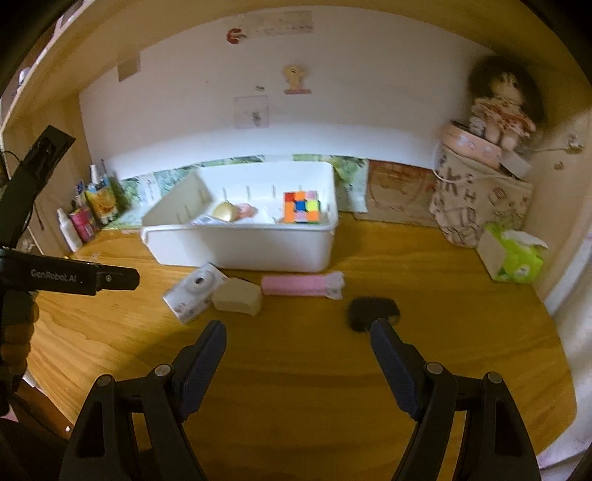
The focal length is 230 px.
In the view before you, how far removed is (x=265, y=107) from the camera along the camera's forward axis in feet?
1.214

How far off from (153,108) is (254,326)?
1.713 ft

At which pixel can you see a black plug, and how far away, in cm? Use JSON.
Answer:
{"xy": [372, 309], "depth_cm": 24.6}

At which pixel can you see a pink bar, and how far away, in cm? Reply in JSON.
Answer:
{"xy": [302, 285], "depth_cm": 28.2}

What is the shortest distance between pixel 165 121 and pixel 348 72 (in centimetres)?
40.5

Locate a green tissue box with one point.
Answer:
(514, 254)

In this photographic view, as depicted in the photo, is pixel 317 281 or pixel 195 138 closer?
pixel 317 281

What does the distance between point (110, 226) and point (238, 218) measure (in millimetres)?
421

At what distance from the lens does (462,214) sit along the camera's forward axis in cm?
32.8

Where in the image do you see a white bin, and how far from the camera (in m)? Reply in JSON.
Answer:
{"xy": [241, 252], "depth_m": 0.304}

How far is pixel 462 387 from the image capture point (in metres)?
0.060

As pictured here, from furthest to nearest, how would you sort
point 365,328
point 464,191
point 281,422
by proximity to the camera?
point 464,191 > point 365,328 > point 281,422

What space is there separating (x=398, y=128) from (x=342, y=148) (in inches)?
4.93

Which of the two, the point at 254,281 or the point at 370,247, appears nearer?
the point at 254,281

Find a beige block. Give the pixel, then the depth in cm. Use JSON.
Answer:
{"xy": [237, 296], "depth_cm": 26.8}

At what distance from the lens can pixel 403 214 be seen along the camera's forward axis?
44.0 cm

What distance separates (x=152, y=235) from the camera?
11.52 inches

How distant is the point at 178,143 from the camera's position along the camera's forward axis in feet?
1.379

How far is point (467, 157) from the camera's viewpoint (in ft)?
0.931

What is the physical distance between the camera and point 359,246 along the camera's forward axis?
36.8 cm

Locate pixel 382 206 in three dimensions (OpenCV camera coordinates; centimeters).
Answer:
(18.1, -11.8, 46.4)

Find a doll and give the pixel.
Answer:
(504, 116)

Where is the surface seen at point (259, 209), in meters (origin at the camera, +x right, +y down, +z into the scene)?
(-0.082, -0.106, 0.462)
